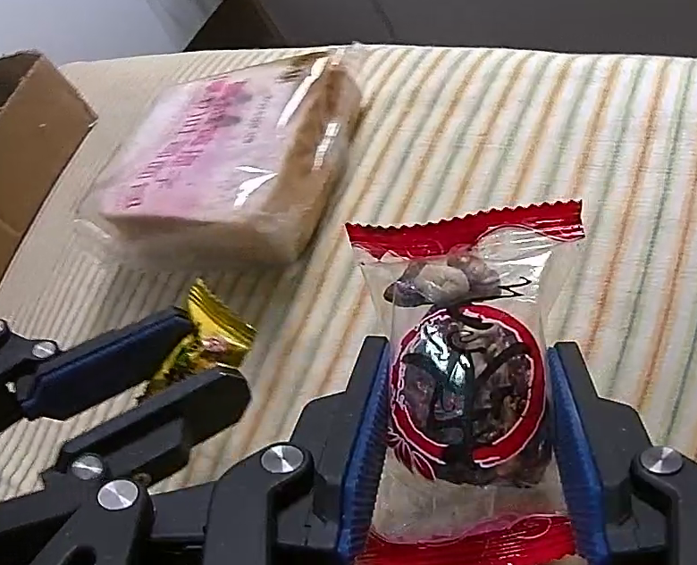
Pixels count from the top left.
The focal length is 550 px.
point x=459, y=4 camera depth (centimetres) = 56.9
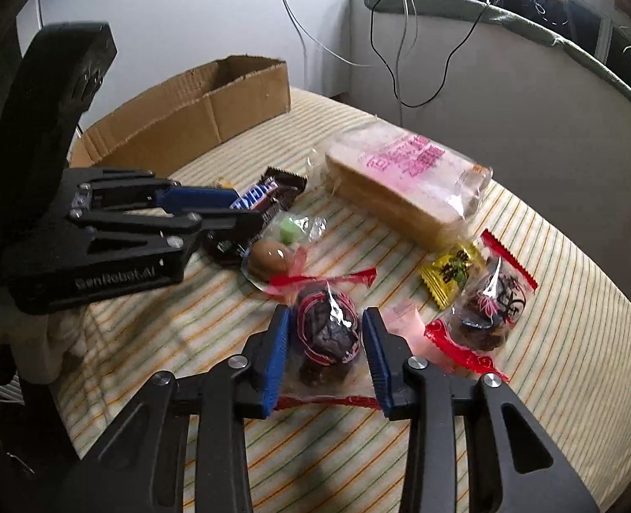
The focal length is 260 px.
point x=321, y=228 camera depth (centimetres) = 16.9
